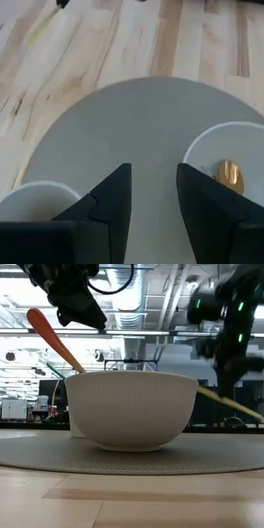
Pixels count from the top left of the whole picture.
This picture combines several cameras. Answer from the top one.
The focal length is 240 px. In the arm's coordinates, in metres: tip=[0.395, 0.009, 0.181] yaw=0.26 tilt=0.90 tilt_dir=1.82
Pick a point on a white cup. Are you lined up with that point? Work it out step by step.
White cup: at (34, 198)
Spot straight below the gripper: (142, 238)
Error right in the image ≈ -0.090 m
Error up in the image ≈ 0.015 m
Image right, in the arm's axes = (cos(yaw), sin(yaw)) = (cos(0.26), sin(0.26)) = (0.966, 0.257)
Image up, in the arm's axes = (-sin(yaw), cos(yaw)) = (-0.257, 0.966)
Move = error right × image right + error up × image up = -0.090 × (0.966, 0.257) + 0.015 × (-0.257, 0.966) = (-0.091, -0.009) m
New position = tip + move = (0.395, 0.009) + (-0.091, -0.009) = (0.304, 0.000) m
Distance to move = √((-0.091)² + (-0.009)²) = 0.091 m
Lined up (within 0.02 m)? 0.091 ≥ 0.02, so no
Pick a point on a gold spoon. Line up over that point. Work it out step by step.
Gold spoon: at (229, 174)
Spot straight below the gripper: (142, 238)
Error right in the image ≈ 0.105 m
Error up in the image ≈ 0.066 m
Image right, in the arm's axes = (cos(yaw), sin(yaw)) = (cos(0.26), sin(0.26)) = (0.966, 0.257)
Image up, in the arm's axes = (-sin(yaw), cos(yaw)) = (-0.257, 0.966)
Move = error right × image right + error up × image up = 0.105 × (0.966, 0.257) + 0.066 × (-0.257, 0.966) = (0.084, 0.091) m
New position = tip + move = (0.395, 0.009) + (0.084, 0.091) = (0.479, 0.100) m
Distance to move = √(0.084² + 0.091²) = 0.124 m
Lined up before moving (within 0.02 m)? 0.124 ≥ 0.02, so no
